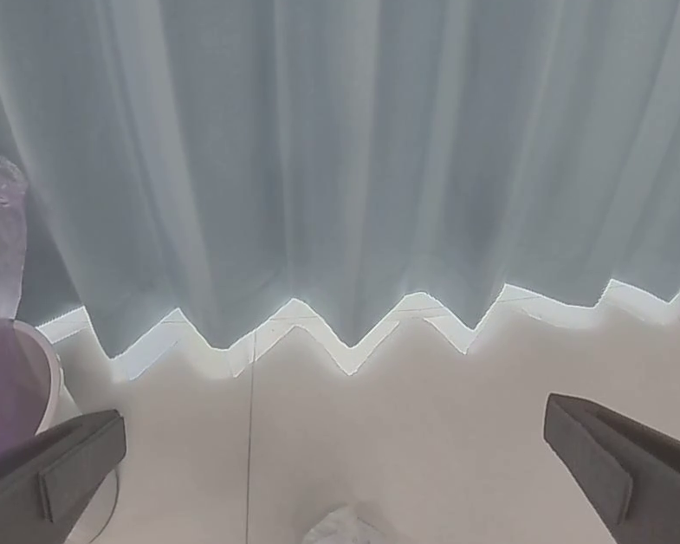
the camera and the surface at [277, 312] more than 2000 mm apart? Nope
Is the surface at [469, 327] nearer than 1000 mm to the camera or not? Yep
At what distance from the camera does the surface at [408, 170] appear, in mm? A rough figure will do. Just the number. 564
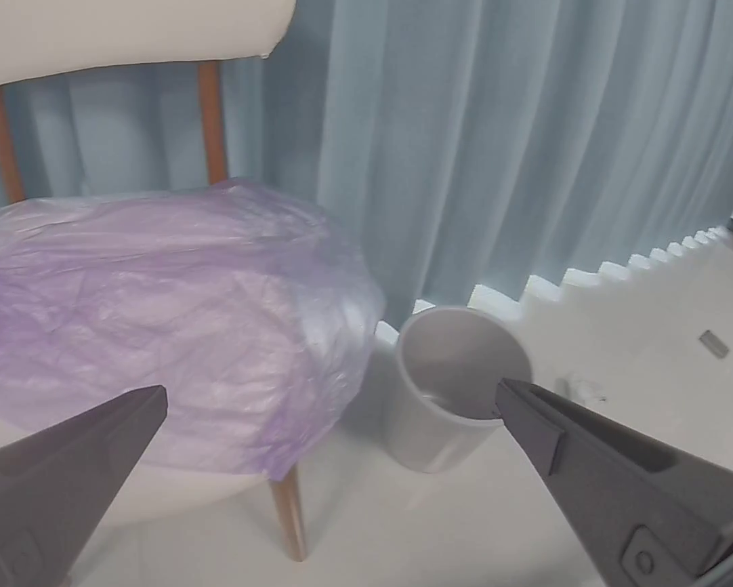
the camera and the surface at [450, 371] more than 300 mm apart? Yep
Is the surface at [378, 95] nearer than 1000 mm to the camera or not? Yep
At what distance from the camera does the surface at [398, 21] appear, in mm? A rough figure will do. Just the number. 441
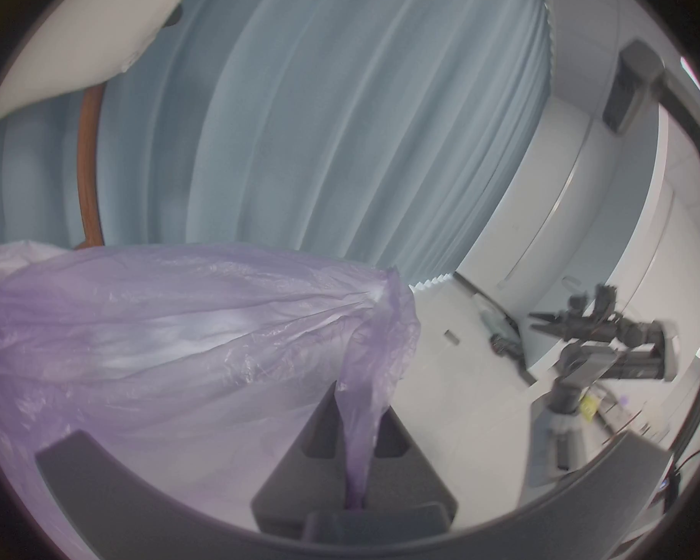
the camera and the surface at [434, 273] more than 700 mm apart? Yep
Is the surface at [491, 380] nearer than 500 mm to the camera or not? Nope
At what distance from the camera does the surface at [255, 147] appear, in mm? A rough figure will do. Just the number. 304
